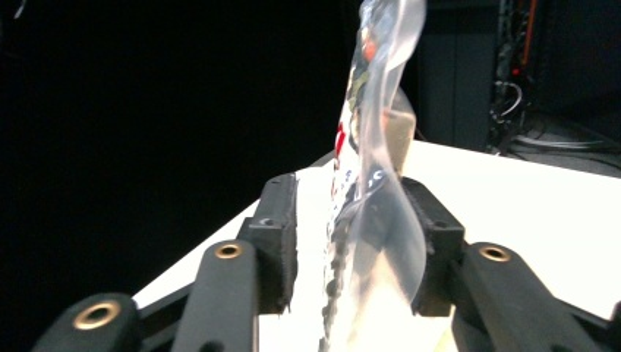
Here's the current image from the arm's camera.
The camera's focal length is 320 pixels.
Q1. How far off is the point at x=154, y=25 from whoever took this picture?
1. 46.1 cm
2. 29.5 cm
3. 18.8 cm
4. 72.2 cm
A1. 4

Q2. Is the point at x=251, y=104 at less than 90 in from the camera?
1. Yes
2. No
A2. 1

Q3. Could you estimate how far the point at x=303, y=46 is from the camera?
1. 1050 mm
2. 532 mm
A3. 1

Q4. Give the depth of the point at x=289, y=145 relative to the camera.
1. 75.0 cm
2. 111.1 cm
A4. 2

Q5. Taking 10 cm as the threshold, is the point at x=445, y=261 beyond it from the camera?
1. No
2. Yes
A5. 1

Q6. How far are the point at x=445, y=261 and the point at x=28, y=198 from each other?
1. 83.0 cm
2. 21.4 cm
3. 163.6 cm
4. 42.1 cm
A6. 1

